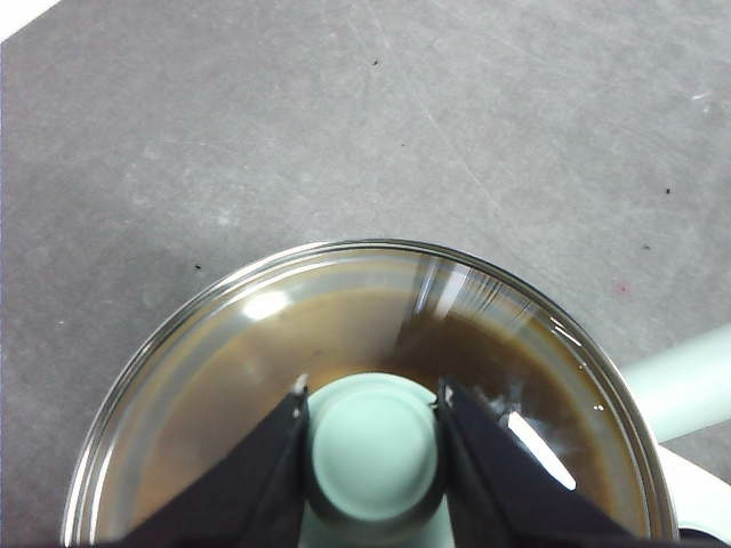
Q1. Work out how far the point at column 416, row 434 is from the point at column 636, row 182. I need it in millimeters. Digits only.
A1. 333

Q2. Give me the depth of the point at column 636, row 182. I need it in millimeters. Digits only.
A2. 367

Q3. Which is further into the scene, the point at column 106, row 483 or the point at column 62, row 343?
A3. point at column 62, row 343

